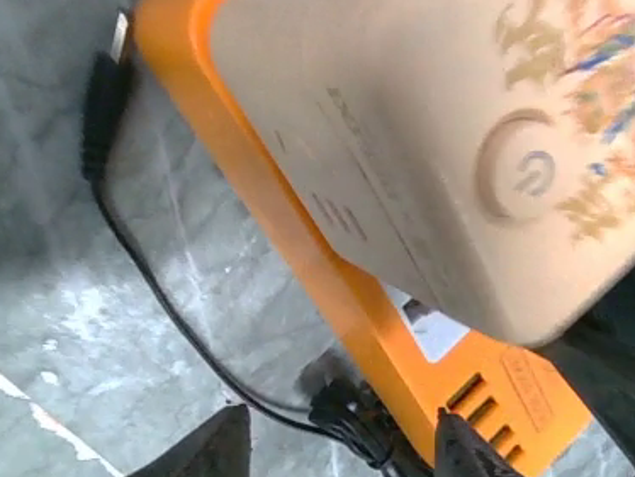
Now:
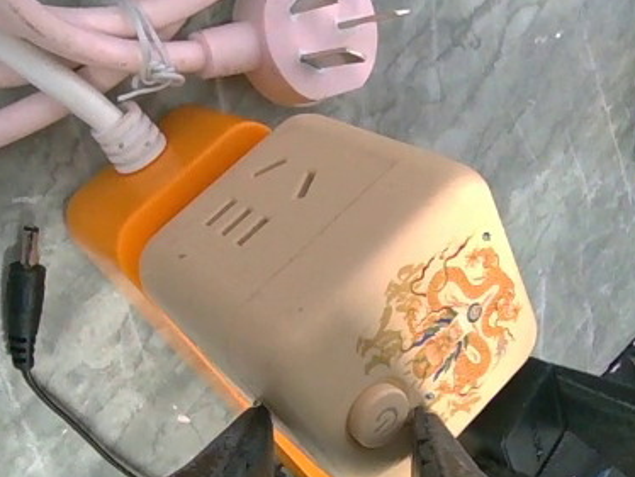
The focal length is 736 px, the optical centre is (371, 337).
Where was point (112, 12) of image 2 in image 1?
out of view
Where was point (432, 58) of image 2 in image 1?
out of view
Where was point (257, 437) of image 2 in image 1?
on the gripper
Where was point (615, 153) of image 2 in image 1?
out of view
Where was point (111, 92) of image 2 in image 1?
out of view
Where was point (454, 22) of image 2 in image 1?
out of view
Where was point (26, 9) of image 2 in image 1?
out of view
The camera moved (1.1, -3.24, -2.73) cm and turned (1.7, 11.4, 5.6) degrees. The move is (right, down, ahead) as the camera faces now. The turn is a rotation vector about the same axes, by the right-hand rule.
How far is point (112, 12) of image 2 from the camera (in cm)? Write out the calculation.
Match in image 1: out of view, so can't triangulate
Estimated depth ≈ 15.5 cm
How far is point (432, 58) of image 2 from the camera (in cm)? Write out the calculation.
Match in image 1: out of view, so can't triangulate
Estimated depth ≈ 23.1 cm
